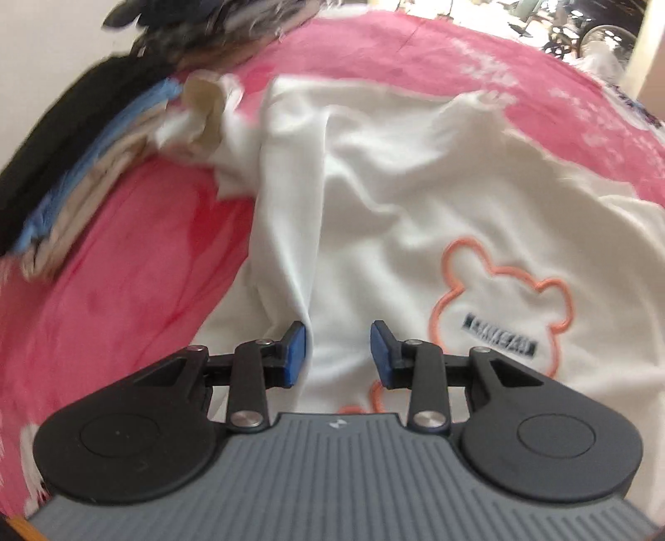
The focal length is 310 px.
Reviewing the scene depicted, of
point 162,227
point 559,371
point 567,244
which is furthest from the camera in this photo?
point 162,227

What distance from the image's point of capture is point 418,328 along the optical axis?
164mm

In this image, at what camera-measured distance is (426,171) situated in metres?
0.221

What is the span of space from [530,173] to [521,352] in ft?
0.483

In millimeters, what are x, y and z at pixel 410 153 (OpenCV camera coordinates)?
(55, -86, 229)

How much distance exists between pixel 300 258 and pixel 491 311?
0.119m

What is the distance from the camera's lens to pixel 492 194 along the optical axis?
0.704 feet

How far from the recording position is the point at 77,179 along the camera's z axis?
201mm

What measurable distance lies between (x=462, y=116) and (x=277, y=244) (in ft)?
0.649

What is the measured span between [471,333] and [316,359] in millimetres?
90

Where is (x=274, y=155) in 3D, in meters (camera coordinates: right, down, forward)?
(-0.037, -0.062, 0.169)

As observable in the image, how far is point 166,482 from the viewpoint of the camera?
1.50 inches

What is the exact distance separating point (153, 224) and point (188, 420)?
0.230 m

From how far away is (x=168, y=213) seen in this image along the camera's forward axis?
0.237 meters

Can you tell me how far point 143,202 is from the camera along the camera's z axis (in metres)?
0.248

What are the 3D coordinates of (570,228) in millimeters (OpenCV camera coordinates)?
(180, -27, 192)

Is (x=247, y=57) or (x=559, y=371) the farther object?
(x=247, y=57)

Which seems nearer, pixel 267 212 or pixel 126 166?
pixel 267 212

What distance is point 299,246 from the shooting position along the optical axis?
0.527 ft

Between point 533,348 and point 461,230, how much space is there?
0.093 meters

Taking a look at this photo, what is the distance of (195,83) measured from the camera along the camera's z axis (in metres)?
0.224

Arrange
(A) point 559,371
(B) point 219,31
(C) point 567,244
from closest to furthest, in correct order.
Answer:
(A) point 559,371 < (C) point 567,244 < (B) point 219,31

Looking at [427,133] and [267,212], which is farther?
[427,133]
